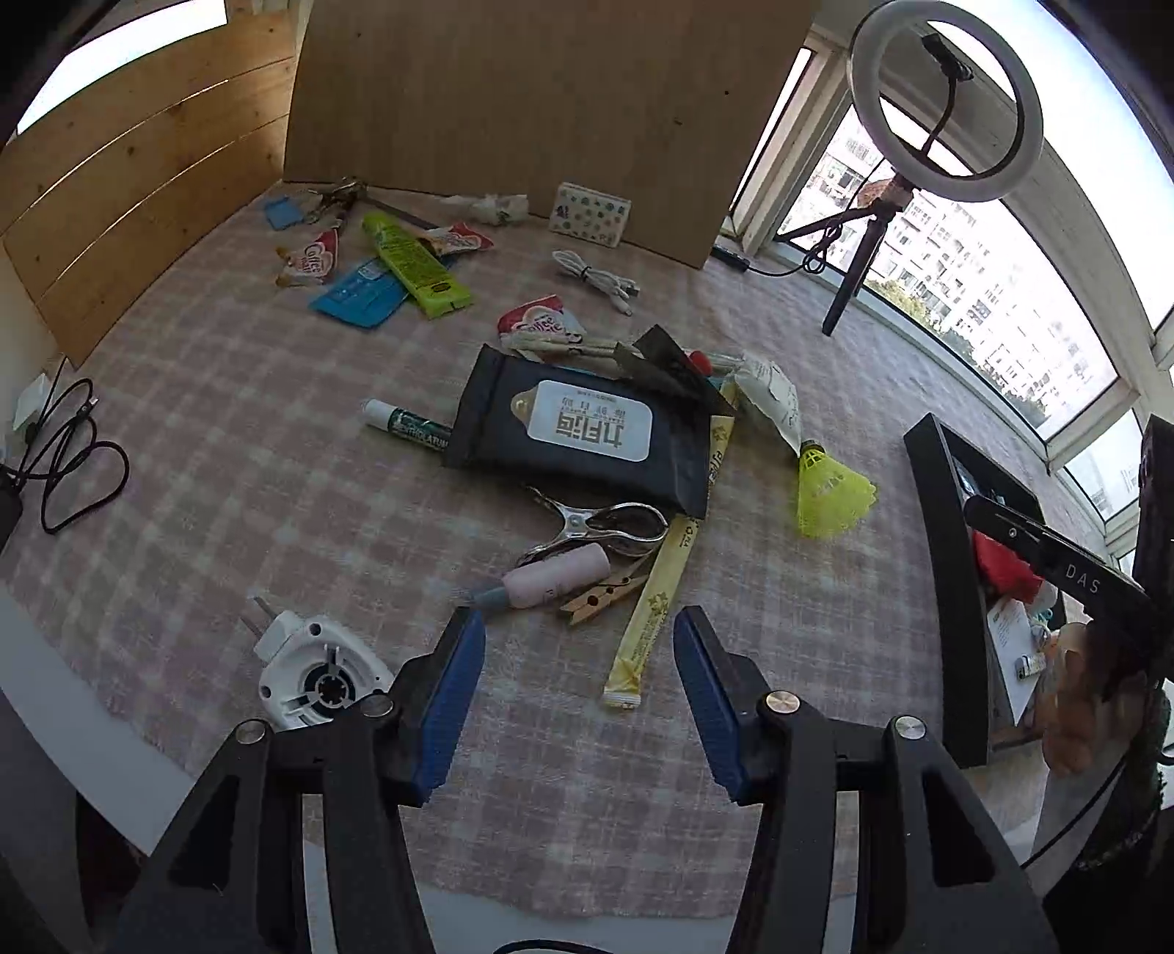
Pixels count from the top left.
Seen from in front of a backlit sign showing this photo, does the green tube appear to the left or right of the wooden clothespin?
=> left
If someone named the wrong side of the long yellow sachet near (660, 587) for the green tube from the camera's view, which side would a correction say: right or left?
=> left
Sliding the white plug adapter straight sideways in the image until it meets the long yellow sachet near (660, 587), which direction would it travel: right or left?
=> right
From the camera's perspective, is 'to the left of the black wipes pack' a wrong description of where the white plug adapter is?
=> no
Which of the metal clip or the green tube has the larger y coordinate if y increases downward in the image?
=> the metal clip
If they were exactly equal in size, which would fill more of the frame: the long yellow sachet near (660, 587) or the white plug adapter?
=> the white plug adapter
